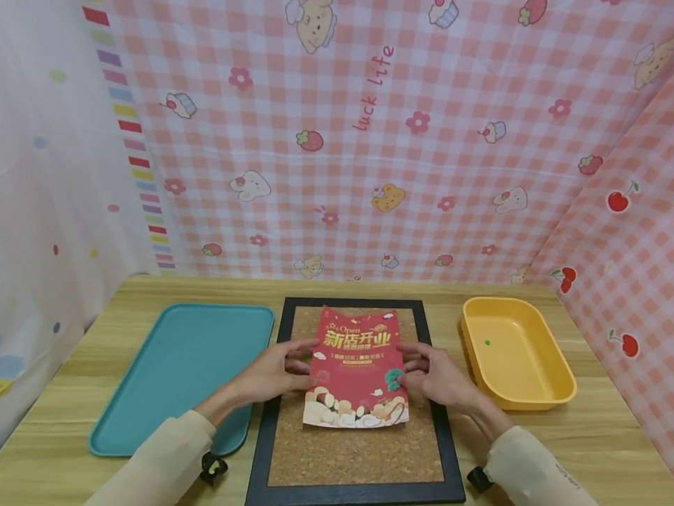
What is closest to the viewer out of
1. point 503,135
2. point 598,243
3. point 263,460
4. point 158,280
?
point 263,460

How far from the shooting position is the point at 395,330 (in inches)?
26.28

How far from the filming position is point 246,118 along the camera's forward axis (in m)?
0.574

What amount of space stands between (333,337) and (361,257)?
21.6cm

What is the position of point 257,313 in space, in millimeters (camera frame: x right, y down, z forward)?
(-161, 138, 740)

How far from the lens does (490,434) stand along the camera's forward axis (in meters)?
0.459

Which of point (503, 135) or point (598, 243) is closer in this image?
point (503, 135)

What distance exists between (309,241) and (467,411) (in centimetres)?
46.5

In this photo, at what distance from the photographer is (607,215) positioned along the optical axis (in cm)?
62.2

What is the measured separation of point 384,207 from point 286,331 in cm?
33.7

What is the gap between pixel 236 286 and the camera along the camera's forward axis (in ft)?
2.664

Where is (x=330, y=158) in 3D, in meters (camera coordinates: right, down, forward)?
(-0.011, -0.187, 0.632)

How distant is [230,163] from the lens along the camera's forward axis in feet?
2.077

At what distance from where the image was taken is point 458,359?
0.728 m

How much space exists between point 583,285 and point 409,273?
37.6 cm

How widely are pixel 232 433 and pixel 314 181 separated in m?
0.483

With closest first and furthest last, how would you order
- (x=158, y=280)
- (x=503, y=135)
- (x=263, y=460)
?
(x=263, y=460)
(x=503, y=135)
(x=158, y=280)

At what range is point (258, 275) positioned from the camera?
83.9cm

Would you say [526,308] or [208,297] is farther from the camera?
[208,297]

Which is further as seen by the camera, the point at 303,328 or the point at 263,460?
the point at 303,328

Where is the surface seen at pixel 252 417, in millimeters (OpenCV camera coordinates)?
(-132, 289, 570)

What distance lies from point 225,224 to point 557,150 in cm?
64.8

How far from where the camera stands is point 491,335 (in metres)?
0.693
